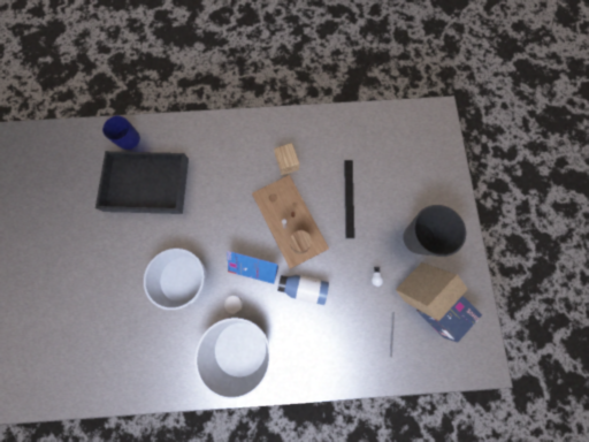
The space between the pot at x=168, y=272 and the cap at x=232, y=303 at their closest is 4.4 cm.
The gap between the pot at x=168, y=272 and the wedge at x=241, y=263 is 3.9 cm.
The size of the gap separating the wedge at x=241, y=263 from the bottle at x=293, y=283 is 0.9 cm.
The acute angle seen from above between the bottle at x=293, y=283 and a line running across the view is 12°.
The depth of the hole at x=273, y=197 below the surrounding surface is 0.8 cm.
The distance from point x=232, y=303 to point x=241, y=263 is 7.3 cm.
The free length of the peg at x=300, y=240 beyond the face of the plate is 4.5 cm.
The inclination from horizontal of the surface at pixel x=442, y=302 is 24°.
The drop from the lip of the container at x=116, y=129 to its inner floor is 4.2 cm.
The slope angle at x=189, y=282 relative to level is 0°.
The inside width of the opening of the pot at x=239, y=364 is 11.2 cm.
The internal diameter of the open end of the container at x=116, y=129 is 5.0 cm.
